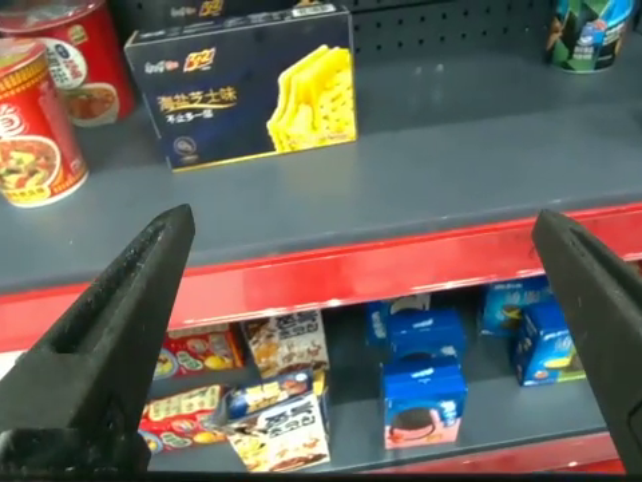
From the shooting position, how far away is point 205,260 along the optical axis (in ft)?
0.907

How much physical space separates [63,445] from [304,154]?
308 mm

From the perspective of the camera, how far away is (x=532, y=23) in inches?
19.15

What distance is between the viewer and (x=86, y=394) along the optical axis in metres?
0.069

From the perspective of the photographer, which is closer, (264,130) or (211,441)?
(264,130)

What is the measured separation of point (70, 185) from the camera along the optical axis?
0.337 m

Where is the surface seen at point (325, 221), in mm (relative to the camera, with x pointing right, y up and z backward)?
(3, 13, -289)

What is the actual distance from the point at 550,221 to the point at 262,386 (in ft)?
1.435

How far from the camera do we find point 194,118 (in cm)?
32.3

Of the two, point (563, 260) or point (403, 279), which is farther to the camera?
point (403, 279)

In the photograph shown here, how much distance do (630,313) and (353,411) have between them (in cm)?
54.2

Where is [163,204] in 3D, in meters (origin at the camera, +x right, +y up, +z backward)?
(-0.114, 0.027, -0.319)

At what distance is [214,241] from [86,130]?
22.6 cm

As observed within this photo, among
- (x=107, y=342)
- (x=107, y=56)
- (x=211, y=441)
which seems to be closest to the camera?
(x=107, y=342)

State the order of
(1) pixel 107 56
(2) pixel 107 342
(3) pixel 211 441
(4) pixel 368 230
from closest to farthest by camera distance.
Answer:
(2) pixel 107 342 < (4) pixel 368 230 < (1) pixel 107 56 < (3) pixel 211 441

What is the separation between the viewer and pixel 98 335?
0.082 metres

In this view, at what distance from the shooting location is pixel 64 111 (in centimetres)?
32.3

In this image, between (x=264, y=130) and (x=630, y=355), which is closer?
(x=630, y=355)

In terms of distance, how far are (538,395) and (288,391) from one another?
1.162ft

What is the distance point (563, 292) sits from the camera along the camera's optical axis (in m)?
0.106

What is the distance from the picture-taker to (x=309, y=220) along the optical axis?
292 mm

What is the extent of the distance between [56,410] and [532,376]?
2.095 ft

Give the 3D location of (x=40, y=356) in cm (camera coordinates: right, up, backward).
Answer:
(-4.8, -2.0, -7.5)
